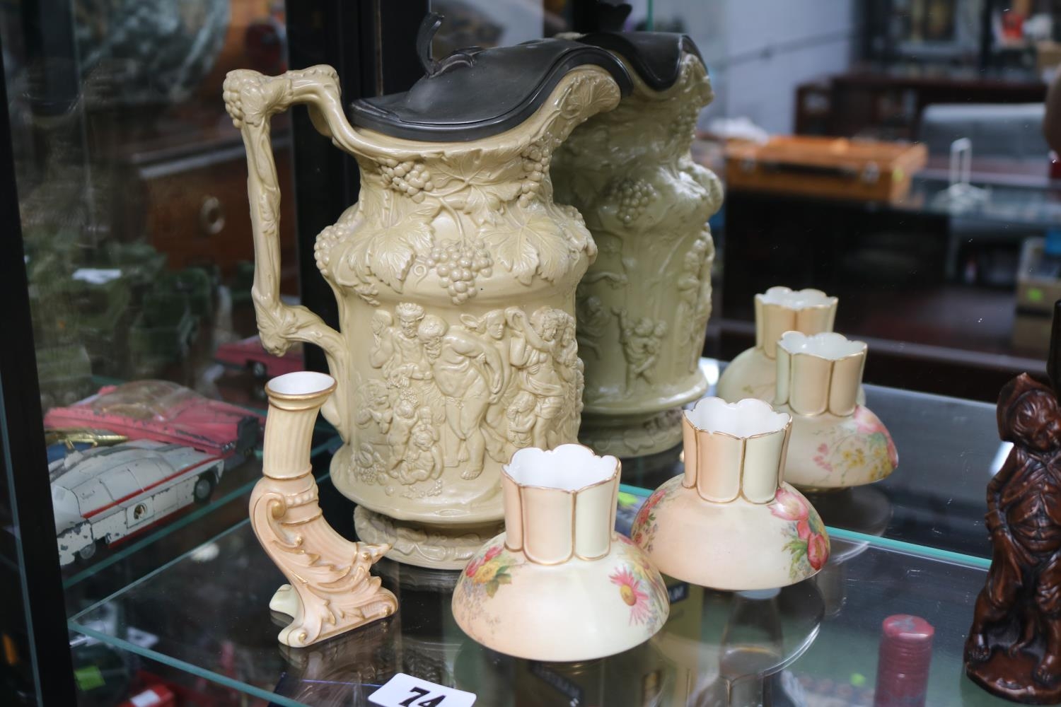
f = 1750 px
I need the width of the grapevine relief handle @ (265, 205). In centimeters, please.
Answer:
5.9 centimeters
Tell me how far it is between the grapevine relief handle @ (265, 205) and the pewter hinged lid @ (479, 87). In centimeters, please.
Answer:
11.0 centimeters
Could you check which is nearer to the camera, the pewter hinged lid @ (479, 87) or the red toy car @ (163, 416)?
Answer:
the pewter hinged lid
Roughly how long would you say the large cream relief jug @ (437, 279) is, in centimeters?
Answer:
24.3 centimeters
